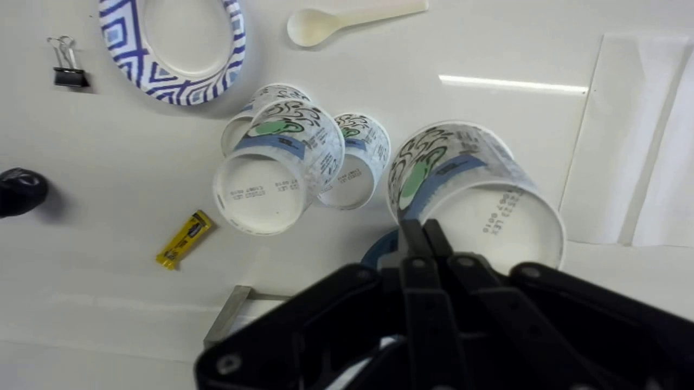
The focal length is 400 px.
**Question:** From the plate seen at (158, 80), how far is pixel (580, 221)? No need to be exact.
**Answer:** 21 inches

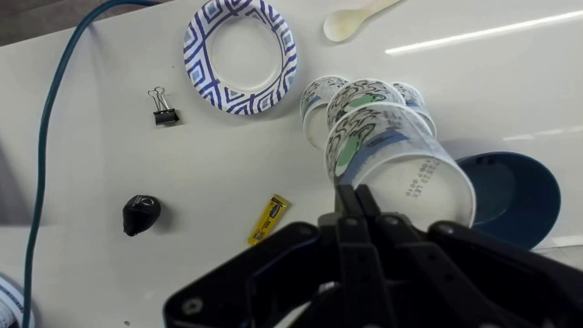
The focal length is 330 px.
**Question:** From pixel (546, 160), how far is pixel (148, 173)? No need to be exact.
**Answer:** 24 inches

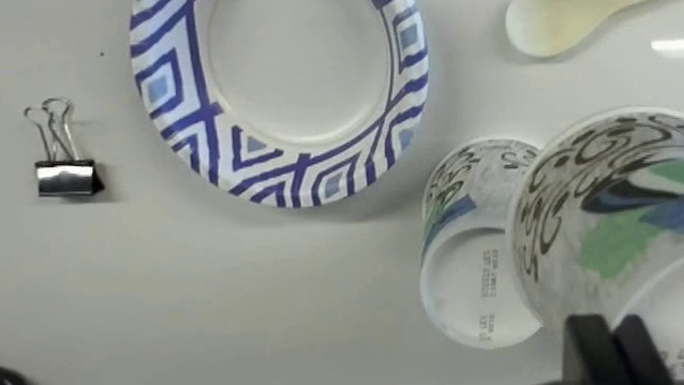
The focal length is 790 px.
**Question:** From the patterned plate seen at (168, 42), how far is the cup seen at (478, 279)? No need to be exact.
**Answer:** 8 inches

